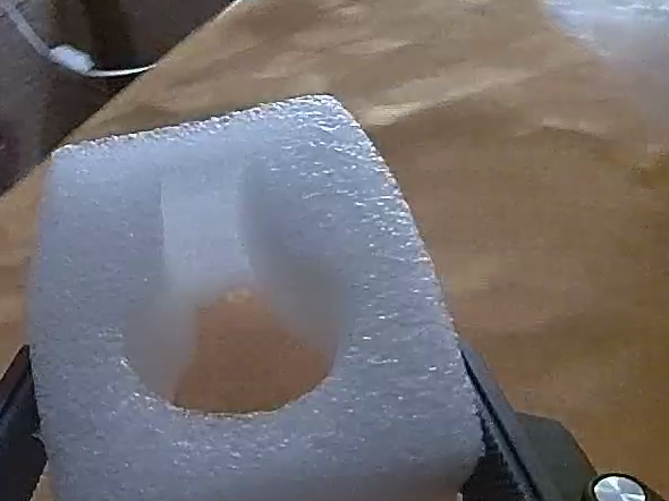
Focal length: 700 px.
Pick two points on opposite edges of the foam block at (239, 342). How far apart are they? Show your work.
Physical size ≈ 6.2 cm
Edges: (35, 386), (442, 299)
Size in the image = √((442 - 35)² + (386 - 299)²) = 416 px
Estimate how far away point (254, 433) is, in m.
0.090
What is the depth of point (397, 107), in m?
0.221
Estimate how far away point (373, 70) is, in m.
0.237
